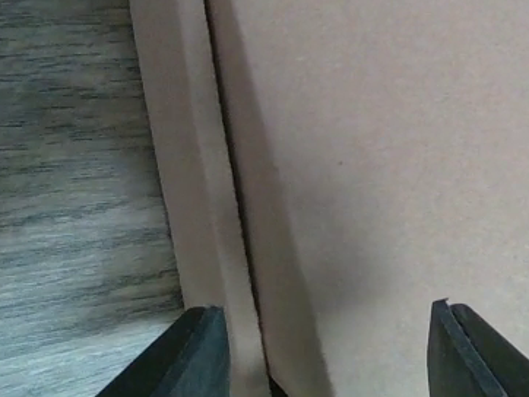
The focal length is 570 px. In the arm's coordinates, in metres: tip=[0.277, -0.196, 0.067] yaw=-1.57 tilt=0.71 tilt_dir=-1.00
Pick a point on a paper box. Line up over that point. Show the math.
Paper box: pixel (439, 75)
Spot straight below the gripper: (316, 331)
Error right in the image ≈ 0.038 m
Error up in the image ≈ 0.045 m
Image right, in the arm's axes = (cos(yaw), sin(yaw)) = (cos(-1.57), sin(-1.57)) = (0.001, -1.000)
Image up, in the arm's axes = (-sin(yaw), cos(yaw)) = (1.000, 0.001)
Move = error right * image right + error up * image up = 0.038 * (0.001, -1.000) + 0.045 * (1.000, 0.001) = (0.045, -0.038) m
Target = tip + move = (0.277, -0.196) + (0.045, -0.038) = (0.322, -0.234) m
Length of the move = sqrt(0.045^2 + (-0.038)^2) = 0.059 m
Already lined up (within 0.02 m)? 0.059 >= 0.02, so no
